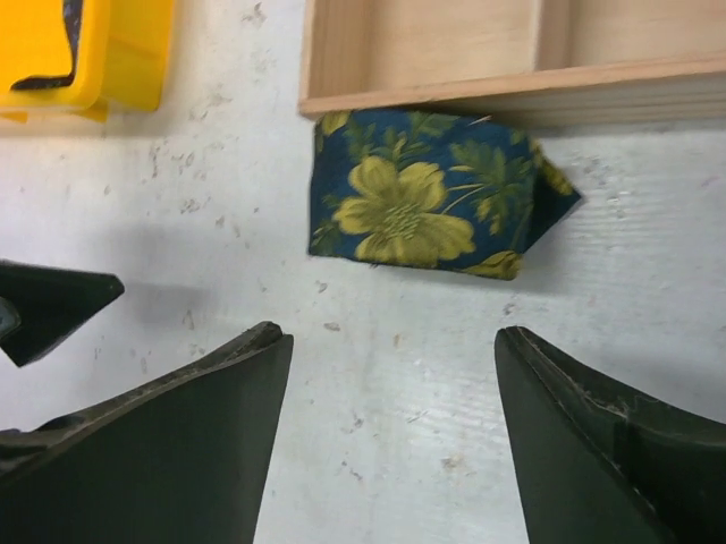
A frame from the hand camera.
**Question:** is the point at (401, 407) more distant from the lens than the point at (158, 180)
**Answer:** no

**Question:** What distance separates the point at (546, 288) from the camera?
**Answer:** Its depth is about 8.5 inches.

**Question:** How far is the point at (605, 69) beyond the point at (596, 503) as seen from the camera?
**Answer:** The point at (605, 69) sits 3.5 inches further back.

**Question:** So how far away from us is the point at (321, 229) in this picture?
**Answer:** About 7.7 inches.

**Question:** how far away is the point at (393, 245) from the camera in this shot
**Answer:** I'd estimate 7.0 inches.

